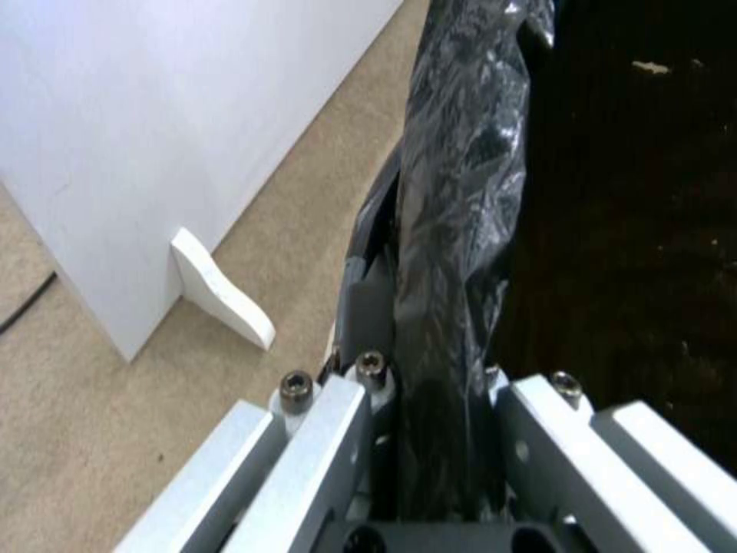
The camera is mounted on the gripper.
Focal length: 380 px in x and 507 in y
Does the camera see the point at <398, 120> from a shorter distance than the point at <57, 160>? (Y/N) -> N
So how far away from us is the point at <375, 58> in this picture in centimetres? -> 86.7
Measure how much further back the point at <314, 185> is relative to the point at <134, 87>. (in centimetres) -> 32.7
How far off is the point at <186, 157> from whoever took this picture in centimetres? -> 44.8
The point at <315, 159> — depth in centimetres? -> 70.6
